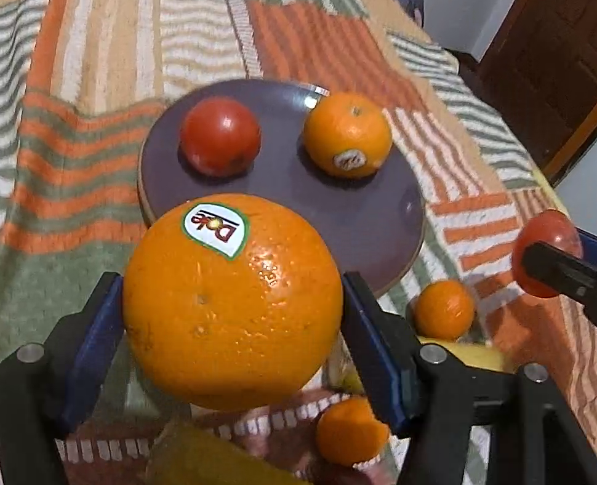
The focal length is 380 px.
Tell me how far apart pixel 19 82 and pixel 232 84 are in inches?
6.54

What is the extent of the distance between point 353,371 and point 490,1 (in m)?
2.315

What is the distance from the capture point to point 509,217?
1.024ft

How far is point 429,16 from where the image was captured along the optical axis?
5.327 ft

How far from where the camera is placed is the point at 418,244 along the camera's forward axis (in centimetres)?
24.0

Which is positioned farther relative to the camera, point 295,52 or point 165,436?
point 295,52

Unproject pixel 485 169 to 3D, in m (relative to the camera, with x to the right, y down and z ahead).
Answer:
(0.186, -0.063, 0.333)

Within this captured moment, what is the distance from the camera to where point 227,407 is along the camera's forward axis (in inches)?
4.02

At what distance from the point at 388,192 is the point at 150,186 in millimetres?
164

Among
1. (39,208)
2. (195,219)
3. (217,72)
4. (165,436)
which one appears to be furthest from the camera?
(217,72)

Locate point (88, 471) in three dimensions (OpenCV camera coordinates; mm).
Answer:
(-86, 108, 128)

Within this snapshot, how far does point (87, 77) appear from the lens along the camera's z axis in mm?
245

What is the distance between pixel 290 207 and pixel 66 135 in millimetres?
162

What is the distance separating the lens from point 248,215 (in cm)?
10.4

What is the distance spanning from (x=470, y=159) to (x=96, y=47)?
360 mm

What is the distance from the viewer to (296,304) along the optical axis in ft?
0.317

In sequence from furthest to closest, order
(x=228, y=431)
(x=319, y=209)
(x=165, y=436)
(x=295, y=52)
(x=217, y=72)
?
(x=295, y=52) → (x=217, y=72) → (x=319, y=209) → (x=228, y=431) → (x=165, y=436)

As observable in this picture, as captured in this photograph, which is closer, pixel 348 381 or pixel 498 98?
pixel 348 381

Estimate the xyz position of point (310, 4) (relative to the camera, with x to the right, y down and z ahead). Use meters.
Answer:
(0.024, -0.280, 0.387)

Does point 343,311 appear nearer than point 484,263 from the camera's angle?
Yes

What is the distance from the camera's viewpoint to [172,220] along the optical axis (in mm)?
104

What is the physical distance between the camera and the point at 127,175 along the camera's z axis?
0.214m

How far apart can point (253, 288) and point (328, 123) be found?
0.174 m
